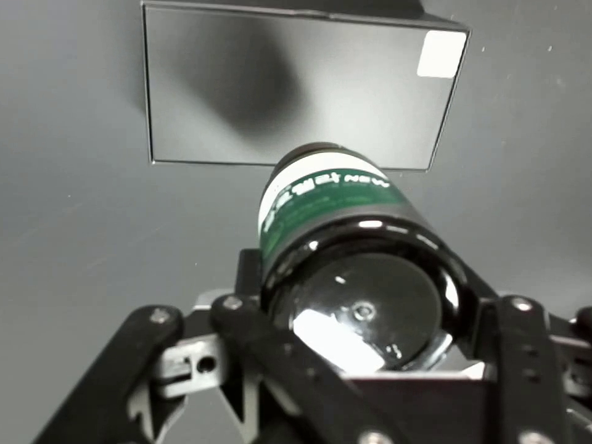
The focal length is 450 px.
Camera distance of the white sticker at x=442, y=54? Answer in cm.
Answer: about 29.0cm
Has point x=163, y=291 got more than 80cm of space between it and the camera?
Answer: no
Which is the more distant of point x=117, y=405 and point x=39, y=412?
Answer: point x=39, y=412
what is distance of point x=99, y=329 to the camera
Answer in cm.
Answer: about 46.6cm
